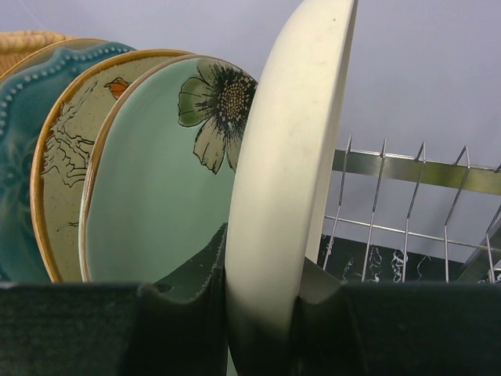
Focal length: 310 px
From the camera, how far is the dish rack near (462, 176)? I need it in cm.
Around 25.7 centimeters
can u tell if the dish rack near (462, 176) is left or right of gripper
Right
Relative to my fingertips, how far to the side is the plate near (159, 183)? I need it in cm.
4.7 centimeters to the left
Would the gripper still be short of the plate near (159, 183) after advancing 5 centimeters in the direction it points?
No
